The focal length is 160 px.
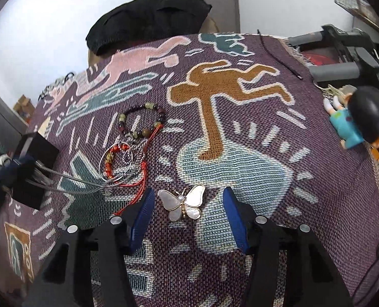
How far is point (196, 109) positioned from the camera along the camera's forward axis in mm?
190

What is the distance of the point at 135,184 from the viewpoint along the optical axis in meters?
0.153

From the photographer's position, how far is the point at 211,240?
0.116m

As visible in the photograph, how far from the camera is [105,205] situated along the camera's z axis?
0.147 metres

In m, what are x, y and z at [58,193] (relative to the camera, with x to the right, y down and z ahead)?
(-0.194, 0.061, 0.165)

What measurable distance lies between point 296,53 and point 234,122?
0.277 meters

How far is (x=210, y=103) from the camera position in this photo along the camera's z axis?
192 millimetres

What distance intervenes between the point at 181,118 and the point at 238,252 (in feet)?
0.521

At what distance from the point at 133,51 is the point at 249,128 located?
13.36 inches

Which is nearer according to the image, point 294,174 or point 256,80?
point 294,174

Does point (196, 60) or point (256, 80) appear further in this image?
point (196, 60)

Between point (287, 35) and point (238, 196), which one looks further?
point (287, 35)

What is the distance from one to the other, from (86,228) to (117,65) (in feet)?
1.150

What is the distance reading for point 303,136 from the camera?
5.75 inches

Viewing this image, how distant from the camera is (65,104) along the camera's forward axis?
0.295m

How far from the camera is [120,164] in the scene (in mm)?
171

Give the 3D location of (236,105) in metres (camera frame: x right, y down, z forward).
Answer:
(0.060, -0.060, 0.183)

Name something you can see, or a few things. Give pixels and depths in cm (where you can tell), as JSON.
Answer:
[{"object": "butterfly brooch", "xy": [183, 201], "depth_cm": 13.3}, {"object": "bead bracelet", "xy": [142, 120]}, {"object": "patterned cloth", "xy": [238, 146], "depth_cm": 15.5}]
